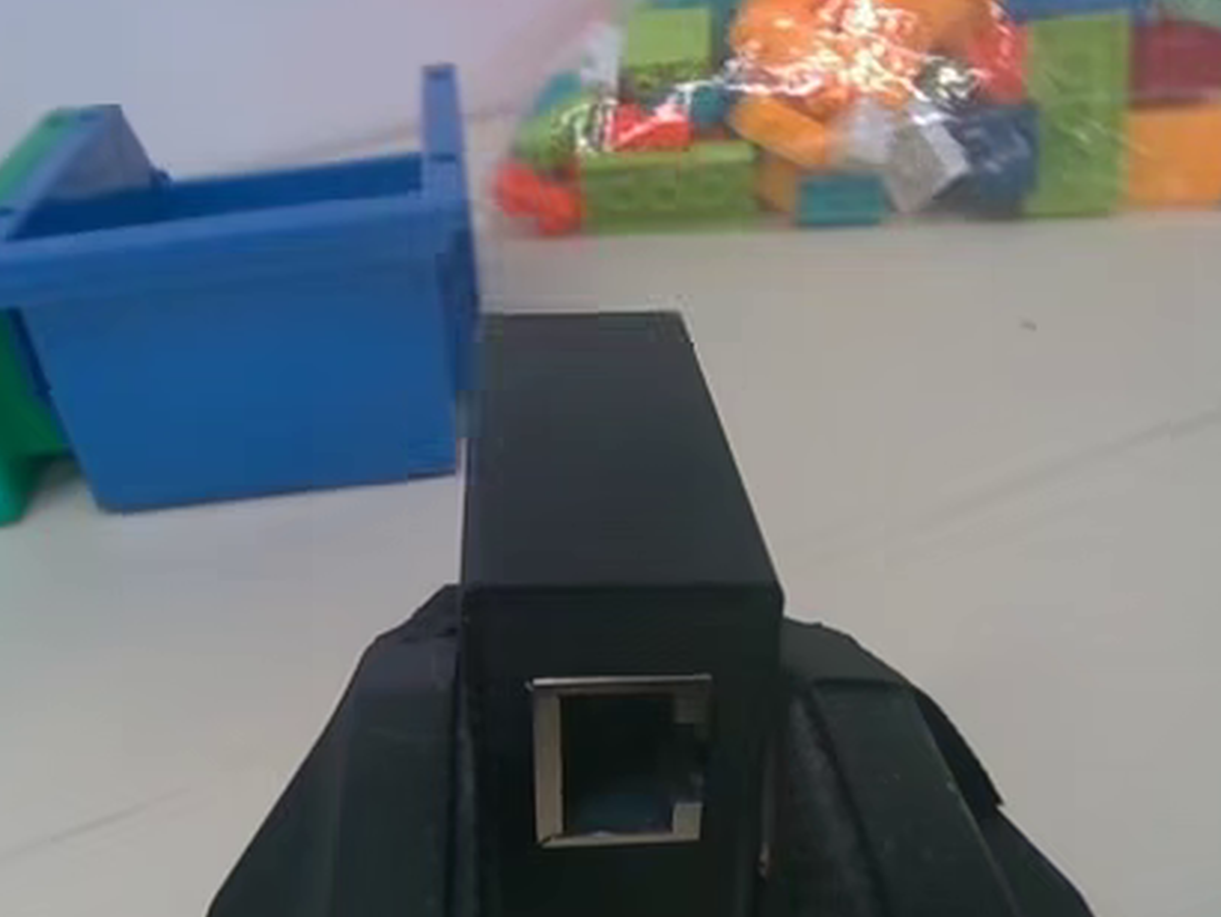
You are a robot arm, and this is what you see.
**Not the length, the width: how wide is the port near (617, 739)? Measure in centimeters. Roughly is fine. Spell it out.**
One centimetre

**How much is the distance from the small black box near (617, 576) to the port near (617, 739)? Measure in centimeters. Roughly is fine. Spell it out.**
One centimetre

